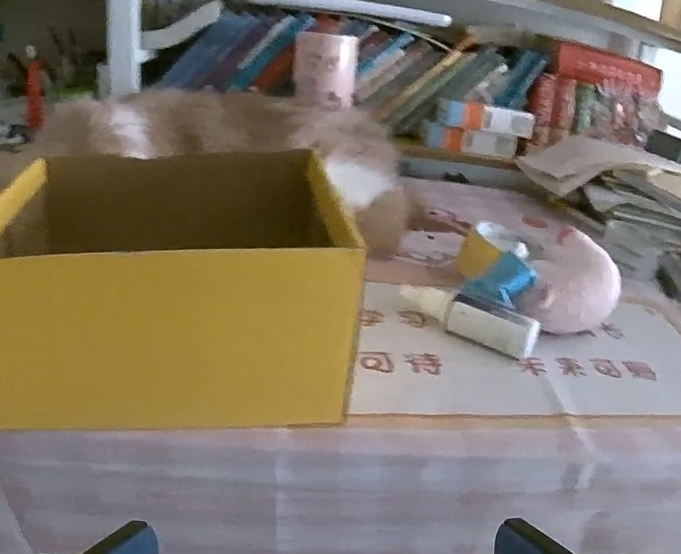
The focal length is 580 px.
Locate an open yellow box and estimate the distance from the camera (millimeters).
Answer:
(148,332), 294 millimeters

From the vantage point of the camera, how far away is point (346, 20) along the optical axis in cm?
84.5

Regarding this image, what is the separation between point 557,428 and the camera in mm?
364

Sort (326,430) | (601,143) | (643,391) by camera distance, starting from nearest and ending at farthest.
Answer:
(326,430) < (643,391) < (601,143)

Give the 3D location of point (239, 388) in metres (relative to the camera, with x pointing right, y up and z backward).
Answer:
(-0.057, -0.063, -0.321)

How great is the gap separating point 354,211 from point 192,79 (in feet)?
1.42

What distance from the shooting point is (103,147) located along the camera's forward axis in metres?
0.55

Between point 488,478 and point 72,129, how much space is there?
0.52 meters

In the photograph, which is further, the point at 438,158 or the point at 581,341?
the point at 438,158

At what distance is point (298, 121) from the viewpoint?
2.126 ft

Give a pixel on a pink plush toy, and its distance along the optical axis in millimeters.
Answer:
(580, 285), 450 millimeters

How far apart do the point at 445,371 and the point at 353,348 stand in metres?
0.11

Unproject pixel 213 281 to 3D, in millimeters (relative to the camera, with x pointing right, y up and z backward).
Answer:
(-63, -1, -287)

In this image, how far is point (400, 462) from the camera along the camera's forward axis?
0.33 meters

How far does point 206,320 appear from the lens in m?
0.30

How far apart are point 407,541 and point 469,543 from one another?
0.05 meters

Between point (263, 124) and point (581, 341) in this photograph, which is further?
point (263, 124)

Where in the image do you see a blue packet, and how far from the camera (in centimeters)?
(506, 273), 44.7 centimeters

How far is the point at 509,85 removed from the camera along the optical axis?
0.89 metres

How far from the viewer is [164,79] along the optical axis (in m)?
0.86

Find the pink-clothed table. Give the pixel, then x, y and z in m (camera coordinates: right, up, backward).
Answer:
(483, 472), at (0.091, -0.120, -0.341)

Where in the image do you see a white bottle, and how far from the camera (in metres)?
(491, 324), 0.434 metres
